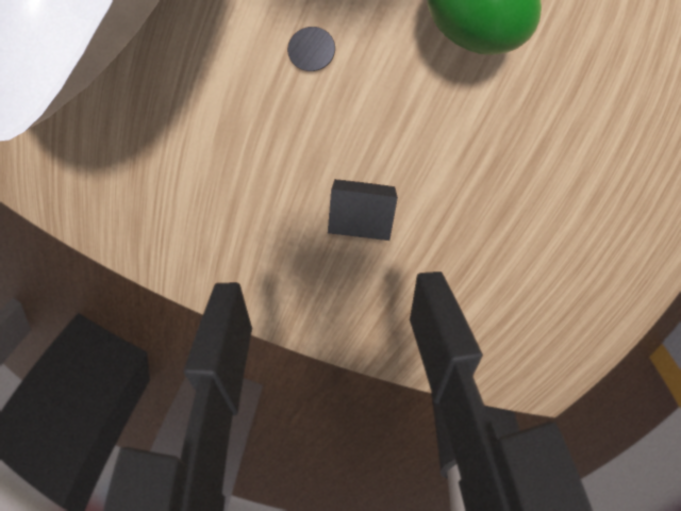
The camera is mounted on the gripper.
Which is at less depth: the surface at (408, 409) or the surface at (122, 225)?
The surface at (122, 225) is the nearer one.

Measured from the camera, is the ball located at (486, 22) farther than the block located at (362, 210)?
No

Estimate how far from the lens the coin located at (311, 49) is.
10.3 cm.

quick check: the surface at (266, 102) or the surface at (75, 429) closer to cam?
The surface at (266, 102) is closer to the camera.

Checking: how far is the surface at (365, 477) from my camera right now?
Its depth is about 215.2 cm.

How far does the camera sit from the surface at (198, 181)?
Depth: 13.7 cm.

